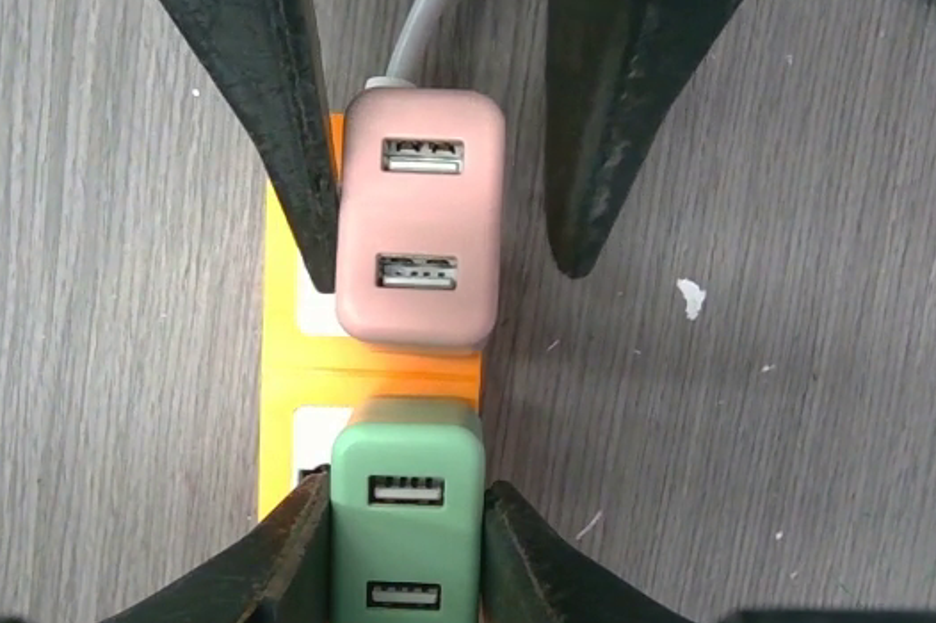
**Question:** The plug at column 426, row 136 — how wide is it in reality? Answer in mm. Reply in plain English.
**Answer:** The span of the plug at column 426, row 136 from edge to edge is 25 mm.

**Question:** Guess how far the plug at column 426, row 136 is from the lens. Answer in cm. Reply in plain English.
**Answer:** Seen from the camera, the plug at column 426, row 136 lies at a depth of 12 cm.

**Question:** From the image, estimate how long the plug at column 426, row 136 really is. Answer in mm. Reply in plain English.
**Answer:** At its longest, the plug at column 426, row 136 measures roughly 39 mm.

